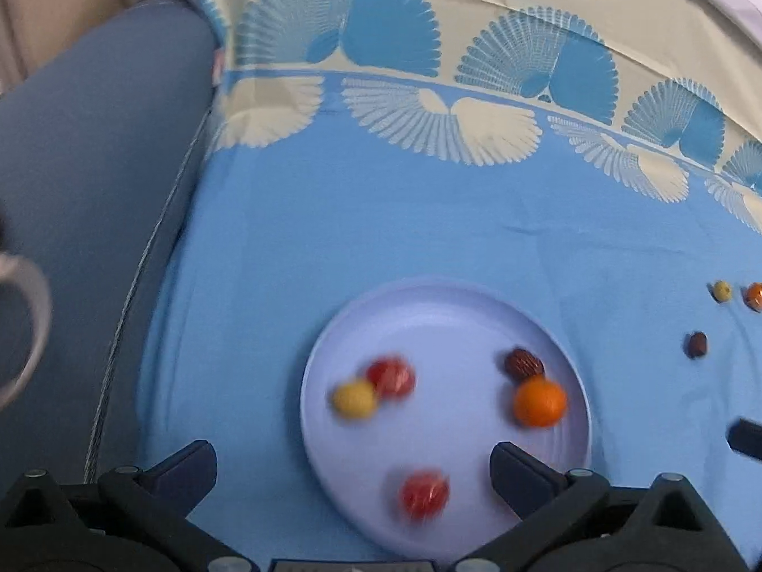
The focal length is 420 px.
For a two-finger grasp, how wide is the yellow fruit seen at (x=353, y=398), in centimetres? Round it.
Close to 3 centimetres.
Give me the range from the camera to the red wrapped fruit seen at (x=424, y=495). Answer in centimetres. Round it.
I'd say 23 centimetres.
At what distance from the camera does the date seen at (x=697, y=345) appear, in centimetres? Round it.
Maybe 32 centimetres.
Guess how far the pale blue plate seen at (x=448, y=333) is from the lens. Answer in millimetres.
Looks like 308 millimetres.
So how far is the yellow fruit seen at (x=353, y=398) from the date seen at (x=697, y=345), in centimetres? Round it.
35 centimetres
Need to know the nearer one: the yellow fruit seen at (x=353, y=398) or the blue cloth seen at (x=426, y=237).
Pretty sure it's the yellow fruit.
